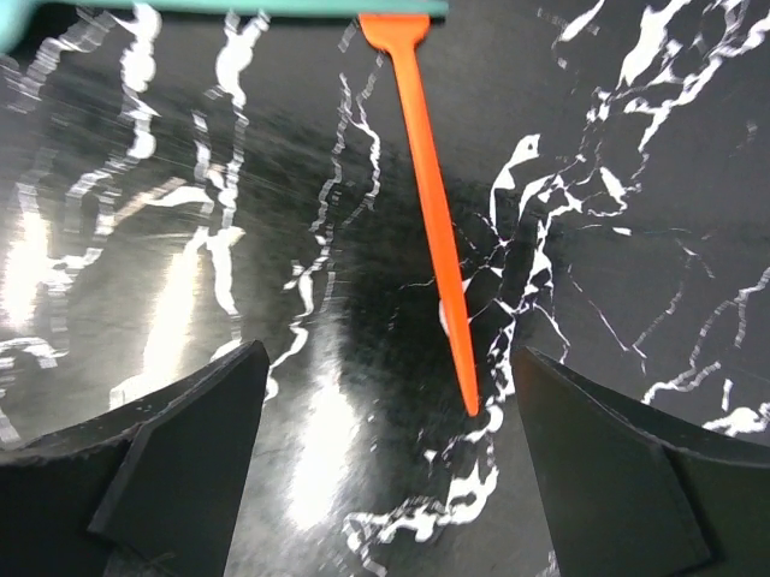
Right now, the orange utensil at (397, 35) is 11 cm from the gripper tips.
